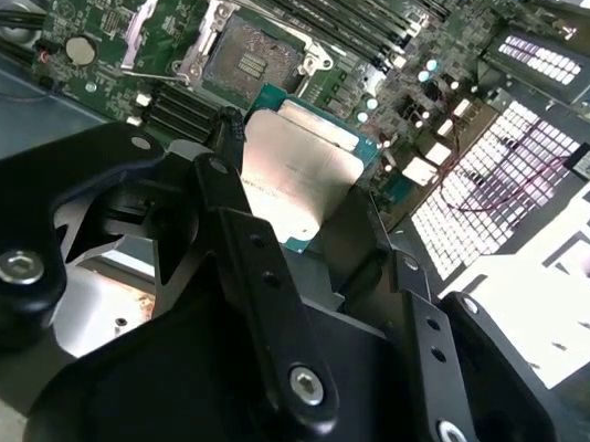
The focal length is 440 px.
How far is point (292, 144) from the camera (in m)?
0.149
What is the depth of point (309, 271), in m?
0.329
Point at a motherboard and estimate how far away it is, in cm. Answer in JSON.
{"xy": [166, 32], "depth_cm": 31.2}
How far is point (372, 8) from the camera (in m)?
0.301
